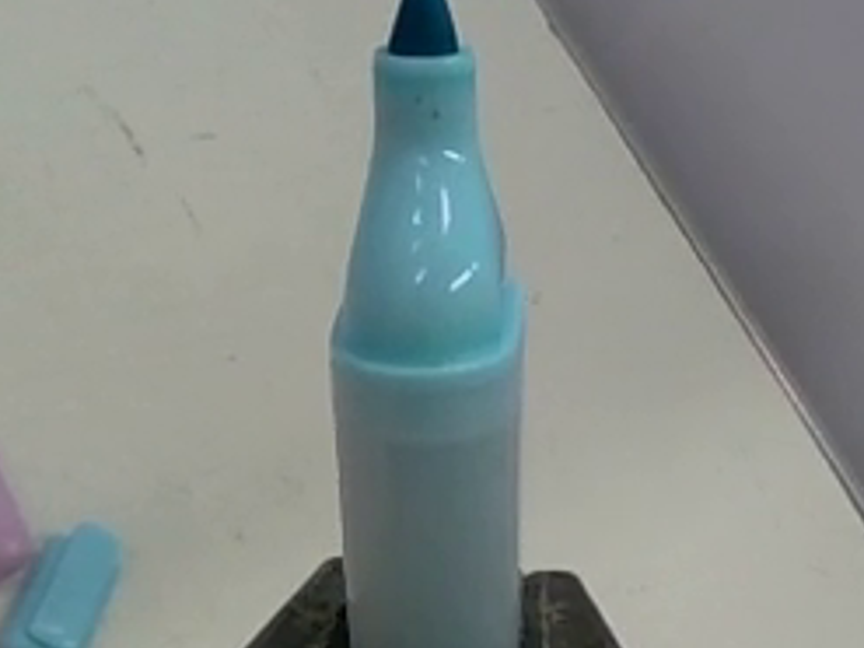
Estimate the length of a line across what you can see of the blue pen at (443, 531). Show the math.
Actual size ≈ 1.4 cm
Edges: (343, 531), (514, 532)
Size in pixels = √((514 − 343)² + (532 − 531)²) = 171 px
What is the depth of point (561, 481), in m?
0.555
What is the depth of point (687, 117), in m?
0.734
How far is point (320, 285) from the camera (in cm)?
52.7
